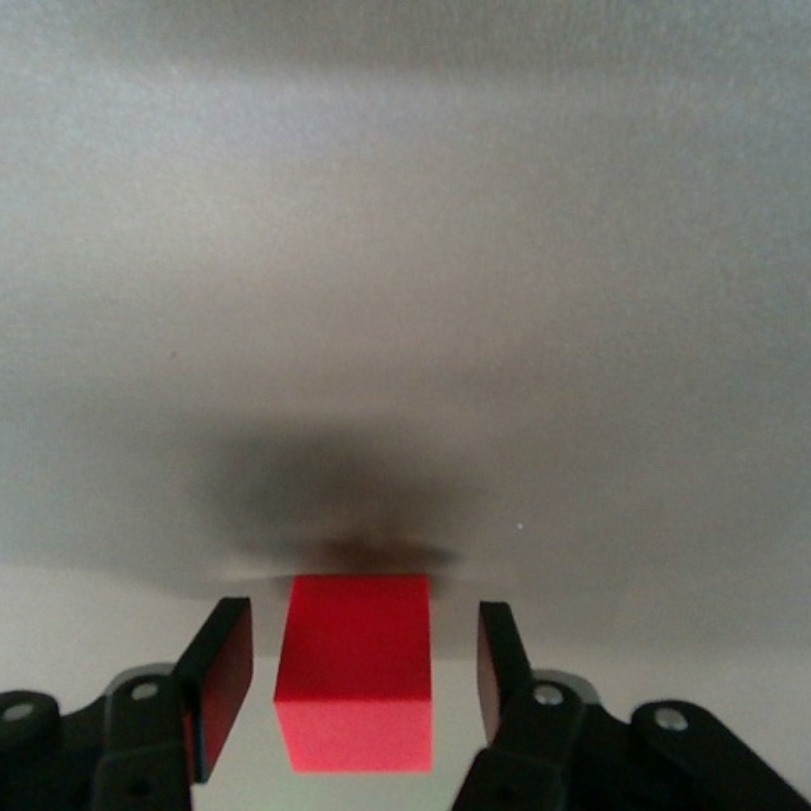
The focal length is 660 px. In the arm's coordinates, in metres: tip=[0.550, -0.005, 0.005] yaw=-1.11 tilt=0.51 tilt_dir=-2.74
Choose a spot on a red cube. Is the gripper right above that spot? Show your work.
Red cube: pixel (353, 691)
Going straight down, the gripper lands at: (362, 660)
Gap right in the picture ≈ 0.000 m
Gap up in the picture ≈ 0.013 m, after correcting for the viewing angle (in raw pixels, the point is below the landing spot)
Picture right, in the arm's axes = (cos(yaw), sin(yaw)) = (cos(-1.11), sin(-1.11)) = (0.445, -0.896)
Picture up, in the arm's axes = (-sin(yaw), cos(yaw)) = (0.896, 0.445)
Move = gap right * picture right + gap up * picture up = 0.000 * (0.445, -0.896) + 0.013 * (0.896, 0.445) = (0.012, 0.006) m
Goal = tip + move = (0.550, -0.005) + (0.012, 0.006) = (0.562, 0.001) m
Length of the move = sqrt(0.012^2 + 0.006^2) = 0.013 m
Lined up (within 0.02 m)? 0.013 < 0.02, so yes
